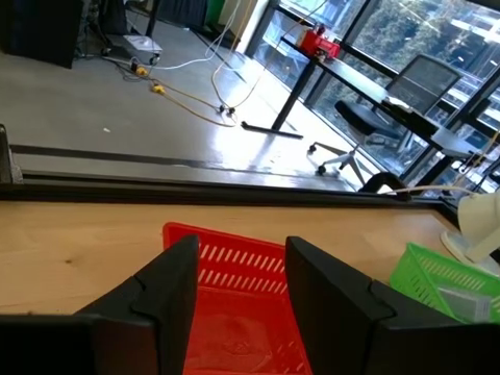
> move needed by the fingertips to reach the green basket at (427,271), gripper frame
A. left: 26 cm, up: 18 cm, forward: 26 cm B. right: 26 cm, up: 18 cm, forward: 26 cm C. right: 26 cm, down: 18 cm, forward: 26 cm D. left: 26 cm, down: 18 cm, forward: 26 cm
C
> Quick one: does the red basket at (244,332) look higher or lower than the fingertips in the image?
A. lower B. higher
A
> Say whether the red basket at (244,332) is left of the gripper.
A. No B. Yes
A
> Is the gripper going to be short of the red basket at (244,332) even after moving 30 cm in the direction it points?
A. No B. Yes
A
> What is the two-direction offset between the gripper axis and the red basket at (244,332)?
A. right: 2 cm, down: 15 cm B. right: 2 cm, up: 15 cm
A
